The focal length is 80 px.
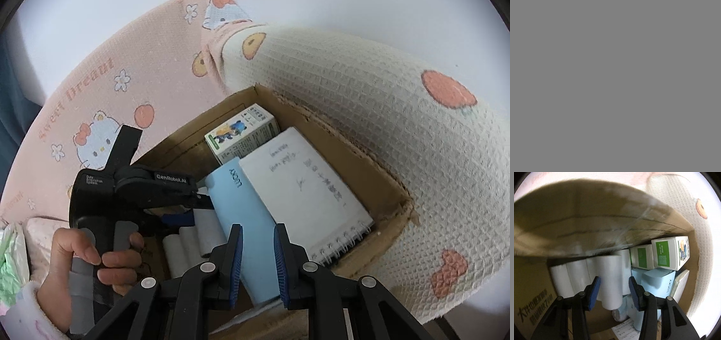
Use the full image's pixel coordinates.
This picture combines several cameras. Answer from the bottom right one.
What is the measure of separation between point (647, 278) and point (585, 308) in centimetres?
9.4

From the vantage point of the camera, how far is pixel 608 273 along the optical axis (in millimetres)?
121

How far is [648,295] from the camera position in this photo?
70mm

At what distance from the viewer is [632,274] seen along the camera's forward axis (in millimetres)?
163

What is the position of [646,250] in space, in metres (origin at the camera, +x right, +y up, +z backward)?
(0.054, 0.013, -0.134)

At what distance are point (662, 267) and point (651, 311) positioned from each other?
3.16 inches

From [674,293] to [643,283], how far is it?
0.210 ft

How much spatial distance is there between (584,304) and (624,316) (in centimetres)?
16.1

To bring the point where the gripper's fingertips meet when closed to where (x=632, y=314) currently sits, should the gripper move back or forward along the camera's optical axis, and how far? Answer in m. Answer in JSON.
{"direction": "forward", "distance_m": 0.022}

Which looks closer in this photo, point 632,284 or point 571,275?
point 632,284

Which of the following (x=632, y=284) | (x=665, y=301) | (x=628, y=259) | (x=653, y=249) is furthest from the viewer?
(x=628, y=259)

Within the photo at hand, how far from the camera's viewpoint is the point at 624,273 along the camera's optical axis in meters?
0.156

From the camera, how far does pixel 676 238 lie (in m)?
0.082

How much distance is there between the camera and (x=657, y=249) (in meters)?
0.112

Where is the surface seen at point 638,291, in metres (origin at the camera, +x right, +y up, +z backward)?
(0.024, -0.036, -0.079)

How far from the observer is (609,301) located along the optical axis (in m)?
0.125

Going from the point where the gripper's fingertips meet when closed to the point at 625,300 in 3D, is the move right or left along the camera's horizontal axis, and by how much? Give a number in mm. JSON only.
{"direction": "right", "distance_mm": 24}

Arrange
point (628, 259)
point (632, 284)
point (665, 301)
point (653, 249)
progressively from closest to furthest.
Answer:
1. point (665, 301)
2. point (632, 284)
3. point (653, 249)
4. point (628, 259)

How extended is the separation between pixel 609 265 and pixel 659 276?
0.075 metres

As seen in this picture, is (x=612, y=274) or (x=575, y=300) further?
(x=612, y=274)

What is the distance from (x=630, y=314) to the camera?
6.35 inches

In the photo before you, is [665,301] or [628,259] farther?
[628,259]

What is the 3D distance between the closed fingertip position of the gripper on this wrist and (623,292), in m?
0.049

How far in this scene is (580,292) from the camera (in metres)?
0.078

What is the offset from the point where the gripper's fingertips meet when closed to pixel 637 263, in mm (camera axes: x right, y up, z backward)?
(44, 23, -30)

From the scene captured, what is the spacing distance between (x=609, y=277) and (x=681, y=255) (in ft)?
0.383

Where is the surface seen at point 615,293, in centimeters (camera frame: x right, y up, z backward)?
(0.0, -6.1, -12.7)
